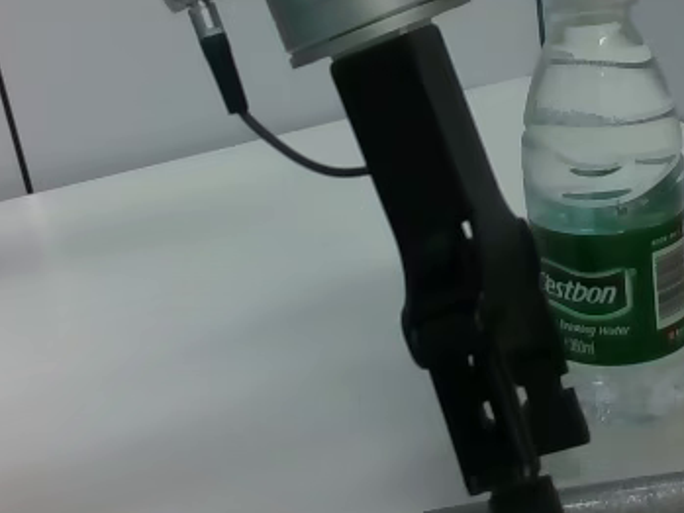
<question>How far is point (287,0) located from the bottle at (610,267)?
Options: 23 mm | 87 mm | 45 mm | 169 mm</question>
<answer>169 mm</answer>
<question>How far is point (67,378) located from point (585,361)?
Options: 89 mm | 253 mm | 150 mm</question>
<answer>253 mm</answer>
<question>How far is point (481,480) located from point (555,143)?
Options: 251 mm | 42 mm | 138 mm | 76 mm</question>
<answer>138 mm</answer>
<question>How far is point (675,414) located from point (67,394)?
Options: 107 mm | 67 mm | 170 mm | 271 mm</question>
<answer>271 mm</answer>
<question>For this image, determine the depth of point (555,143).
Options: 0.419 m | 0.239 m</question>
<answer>0.419 m</answer>
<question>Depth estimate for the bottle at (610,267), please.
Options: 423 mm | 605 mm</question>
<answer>423 mm</answer>
